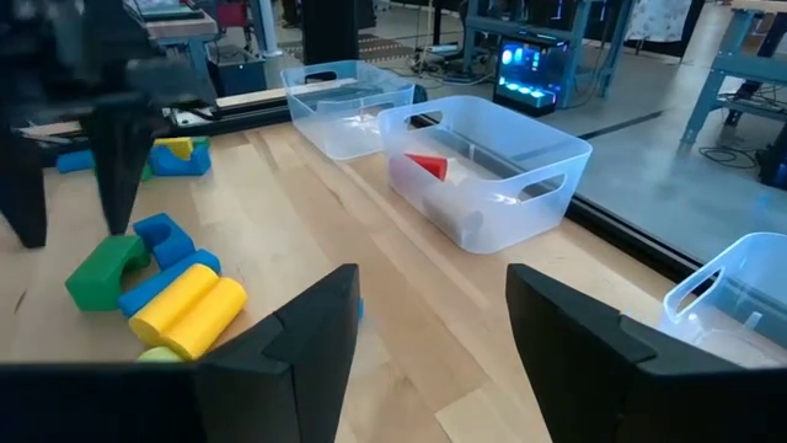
> If I rotate the picture 270 degrees clockwise, is the gripper below or above the green arch located at (107,267)?
above
> To bring the green arch located at (107,267) to the middle of the view, should the image content be dragged right or left?
right
